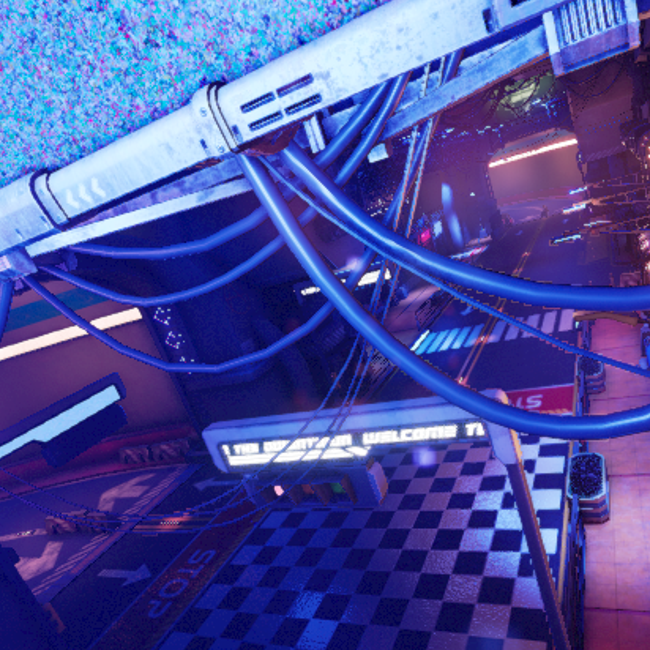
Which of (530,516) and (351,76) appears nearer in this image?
(351,76)

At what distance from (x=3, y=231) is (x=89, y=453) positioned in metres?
33.2

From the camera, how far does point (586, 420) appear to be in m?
3.92

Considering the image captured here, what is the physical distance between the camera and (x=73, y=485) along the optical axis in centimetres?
3111

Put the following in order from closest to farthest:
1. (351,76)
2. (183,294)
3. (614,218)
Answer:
(351,76) → (183,294) → (614,218)

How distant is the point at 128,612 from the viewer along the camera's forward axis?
17347mm

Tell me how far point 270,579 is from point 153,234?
1474cm

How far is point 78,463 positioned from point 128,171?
35.0 meters

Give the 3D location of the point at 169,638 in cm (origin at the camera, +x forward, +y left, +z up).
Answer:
(1539, 456, -942)

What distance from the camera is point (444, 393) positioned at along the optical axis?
4.39 m

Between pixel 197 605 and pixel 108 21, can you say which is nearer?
pixel 108 21

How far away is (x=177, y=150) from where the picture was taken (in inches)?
105

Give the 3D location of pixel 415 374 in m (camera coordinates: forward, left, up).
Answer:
(4.46, -0.84, -0.46)

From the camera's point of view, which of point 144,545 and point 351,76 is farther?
point 144,545

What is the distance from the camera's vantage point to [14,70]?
3.00 metres

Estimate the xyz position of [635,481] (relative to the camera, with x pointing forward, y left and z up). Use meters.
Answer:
(13.73, -9.19, -4.66)

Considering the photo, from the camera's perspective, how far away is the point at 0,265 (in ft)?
16.3

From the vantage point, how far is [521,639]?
35.3ft

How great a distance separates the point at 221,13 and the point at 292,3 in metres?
0.35

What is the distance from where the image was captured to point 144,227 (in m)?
22.4

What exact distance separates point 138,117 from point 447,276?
2.54 metres

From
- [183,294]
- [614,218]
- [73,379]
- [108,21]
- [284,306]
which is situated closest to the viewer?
[108,21]

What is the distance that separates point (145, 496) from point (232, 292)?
1095 centimetres
